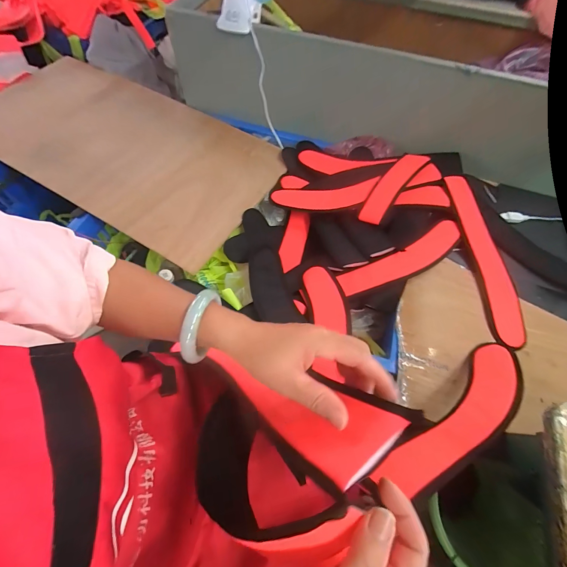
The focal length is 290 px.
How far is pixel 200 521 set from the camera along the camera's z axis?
0.38 metres

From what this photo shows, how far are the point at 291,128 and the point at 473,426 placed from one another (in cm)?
91.6

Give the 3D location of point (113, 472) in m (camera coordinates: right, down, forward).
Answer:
(-0.124, 0.138, 0.213)

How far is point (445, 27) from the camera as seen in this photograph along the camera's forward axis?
91.7 centimetres

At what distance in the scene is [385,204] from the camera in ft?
2.37

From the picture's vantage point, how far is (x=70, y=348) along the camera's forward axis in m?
0.23

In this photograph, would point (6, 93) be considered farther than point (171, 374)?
Yes

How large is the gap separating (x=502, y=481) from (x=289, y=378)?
915 millimetres

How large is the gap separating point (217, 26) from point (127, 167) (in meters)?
0.40

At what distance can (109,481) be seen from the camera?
0.21 m

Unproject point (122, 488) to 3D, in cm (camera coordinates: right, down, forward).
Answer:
(-12.2, 15.5, 22.0)

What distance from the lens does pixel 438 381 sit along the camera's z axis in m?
0.55

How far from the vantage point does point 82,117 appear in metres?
0.88

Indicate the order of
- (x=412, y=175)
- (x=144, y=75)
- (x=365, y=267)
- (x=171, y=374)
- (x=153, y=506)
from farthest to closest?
(x=144, y=75) > (x=412, y=175) > (x=365, y=267) > (x=171, y=374) > (x=153, y=506)

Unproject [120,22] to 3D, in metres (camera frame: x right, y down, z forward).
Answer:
(-0.586, -0.942, 1.050)

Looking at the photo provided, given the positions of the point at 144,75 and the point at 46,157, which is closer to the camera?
the point at 46,157

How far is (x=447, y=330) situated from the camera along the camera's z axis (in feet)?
1.95

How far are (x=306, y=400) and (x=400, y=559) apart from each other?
4.55 inches

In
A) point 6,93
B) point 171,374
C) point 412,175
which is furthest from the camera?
point 6,93

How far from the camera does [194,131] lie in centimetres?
86.9

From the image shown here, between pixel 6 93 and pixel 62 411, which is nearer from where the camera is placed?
pixel 62 411

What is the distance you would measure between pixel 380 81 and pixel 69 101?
948 millimetres

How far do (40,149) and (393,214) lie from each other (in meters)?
0.98
